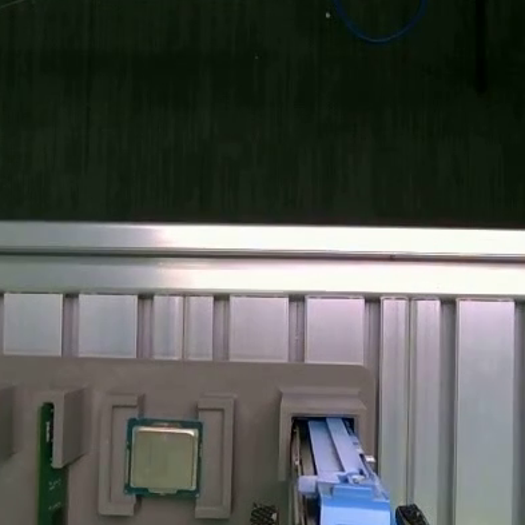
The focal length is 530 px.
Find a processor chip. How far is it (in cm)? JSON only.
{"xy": [163, 448], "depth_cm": 25.4}
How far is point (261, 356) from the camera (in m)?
0.275
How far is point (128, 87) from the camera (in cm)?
109.6
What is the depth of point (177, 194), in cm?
109.0
